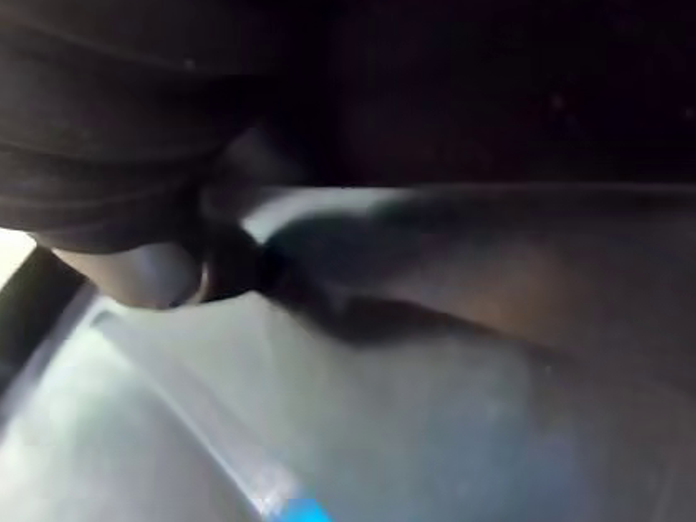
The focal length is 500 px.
What's the depth to the point at <584, 425>? About 6.6 centimetres
Say the depth of the point at <680, 45>. About 5.6 centimetres
Let me check the distance from the point at <511, 517> to the point at <680, 45>. About 6.7 centimetres
Measure how far the point at <584, 425> and the point at <690, 405> are from each other. About 1.4 centimetres
What's the depth of the point at <690, 405> in this frame? About 5.7 centimetres
